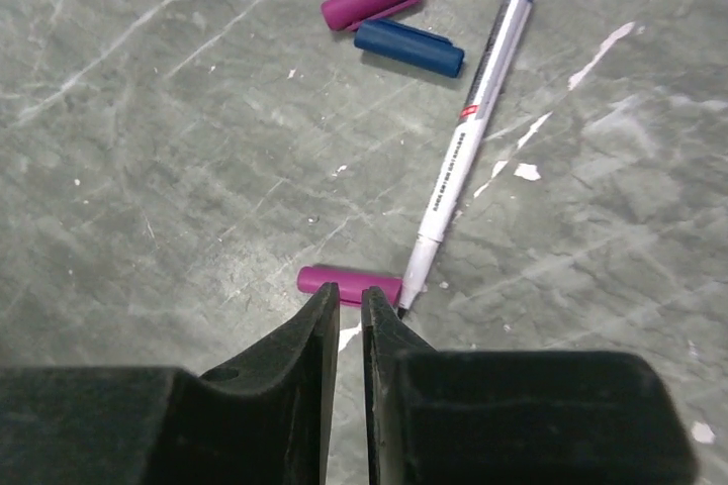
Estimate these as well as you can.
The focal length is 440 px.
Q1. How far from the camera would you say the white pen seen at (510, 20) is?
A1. 16.1 cm

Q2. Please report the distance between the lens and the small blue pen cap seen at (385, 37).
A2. 16.9 cm

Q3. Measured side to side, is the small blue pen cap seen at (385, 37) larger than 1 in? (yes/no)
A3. no

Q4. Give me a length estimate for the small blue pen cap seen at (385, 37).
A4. 4.2 cm

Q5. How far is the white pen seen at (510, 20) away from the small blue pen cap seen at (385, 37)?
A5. 4.6 cm

